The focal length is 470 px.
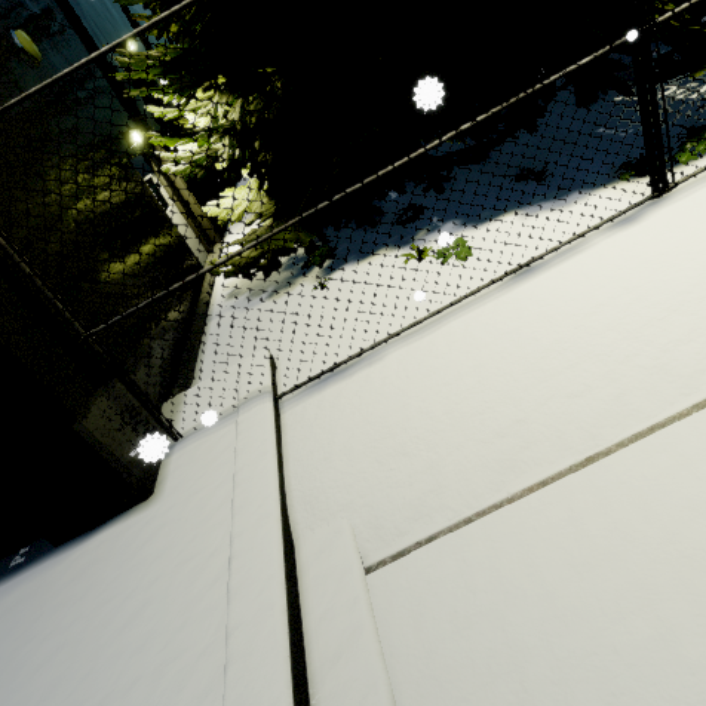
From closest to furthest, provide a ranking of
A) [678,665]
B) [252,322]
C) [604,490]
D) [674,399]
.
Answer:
[678,665]
[604,490]
[674,399]
[252,322]

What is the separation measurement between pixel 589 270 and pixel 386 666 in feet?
11.0

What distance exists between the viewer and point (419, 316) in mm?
4678

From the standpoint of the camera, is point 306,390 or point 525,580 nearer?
point 525,580

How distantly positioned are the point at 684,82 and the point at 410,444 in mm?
6819

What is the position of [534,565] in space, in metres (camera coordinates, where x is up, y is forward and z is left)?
(-1.08, 2.43, -0.92)

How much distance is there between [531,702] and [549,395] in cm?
174

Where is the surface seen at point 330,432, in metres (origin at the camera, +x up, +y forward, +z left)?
(-0.64, 3.82, 0.19)

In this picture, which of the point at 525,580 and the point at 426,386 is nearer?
the point at 525,580

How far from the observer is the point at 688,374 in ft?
9.55

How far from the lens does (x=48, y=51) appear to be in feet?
24.4

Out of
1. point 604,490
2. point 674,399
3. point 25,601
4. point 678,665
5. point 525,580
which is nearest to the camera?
point 678,665

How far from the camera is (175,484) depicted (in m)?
3.98

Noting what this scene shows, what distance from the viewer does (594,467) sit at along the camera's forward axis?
2718mm

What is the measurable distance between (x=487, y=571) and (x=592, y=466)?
856mm

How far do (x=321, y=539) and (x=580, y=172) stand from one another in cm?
516

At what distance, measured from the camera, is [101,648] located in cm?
293

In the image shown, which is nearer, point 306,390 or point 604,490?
point 604,490

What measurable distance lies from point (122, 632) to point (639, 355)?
12.2ft

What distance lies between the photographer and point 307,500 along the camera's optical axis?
3344 millimetres

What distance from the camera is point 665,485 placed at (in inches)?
96.8

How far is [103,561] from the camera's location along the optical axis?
11.8 ft

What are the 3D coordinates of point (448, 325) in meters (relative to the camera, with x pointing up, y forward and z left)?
(0.25, 4.30, -0.86)
